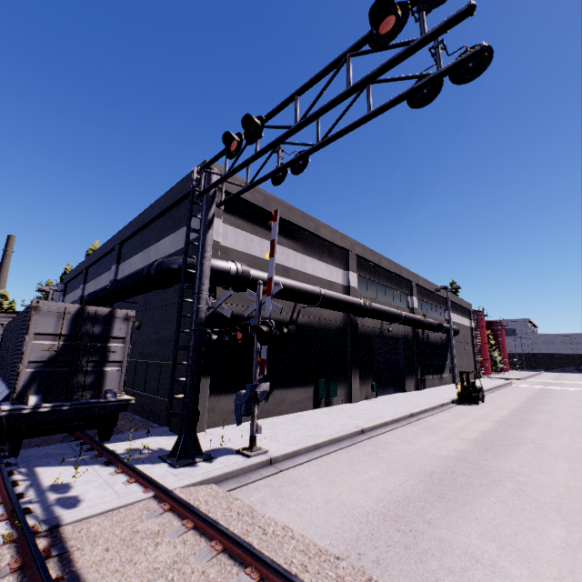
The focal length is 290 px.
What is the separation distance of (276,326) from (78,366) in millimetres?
5712

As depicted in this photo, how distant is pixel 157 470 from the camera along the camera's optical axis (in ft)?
23.5

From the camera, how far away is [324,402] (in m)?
16.4

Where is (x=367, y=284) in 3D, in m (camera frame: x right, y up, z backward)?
(5.84, 0.52, -22.12)

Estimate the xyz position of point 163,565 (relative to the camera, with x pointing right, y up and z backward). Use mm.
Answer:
(-1801, -3864, -4102)

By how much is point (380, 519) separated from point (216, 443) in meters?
5.59

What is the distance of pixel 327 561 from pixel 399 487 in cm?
352

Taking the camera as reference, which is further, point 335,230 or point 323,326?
point 335,230

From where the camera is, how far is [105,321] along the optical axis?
348 inches

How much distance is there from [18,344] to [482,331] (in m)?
66.3

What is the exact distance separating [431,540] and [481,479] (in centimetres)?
374

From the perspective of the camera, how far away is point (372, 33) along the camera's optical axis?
4863 millimetres

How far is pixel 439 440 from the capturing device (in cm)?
1127

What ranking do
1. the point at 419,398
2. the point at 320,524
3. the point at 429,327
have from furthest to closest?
the point at 429,327 > the point at 419,398 > the point at 320,524

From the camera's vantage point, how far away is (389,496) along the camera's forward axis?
6.68 metres

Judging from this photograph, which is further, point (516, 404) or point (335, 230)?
point (516, 404)

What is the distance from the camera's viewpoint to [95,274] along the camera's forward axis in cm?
2372

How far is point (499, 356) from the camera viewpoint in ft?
217

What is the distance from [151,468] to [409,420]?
11918 mm

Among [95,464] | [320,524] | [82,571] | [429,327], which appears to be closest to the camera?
[82,571]

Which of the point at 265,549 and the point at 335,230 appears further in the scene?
the point at 335,230

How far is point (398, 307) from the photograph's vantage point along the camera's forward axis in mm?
25359

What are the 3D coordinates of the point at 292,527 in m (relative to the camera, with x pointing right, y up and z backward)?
(0.03, -4.37, -5.37)
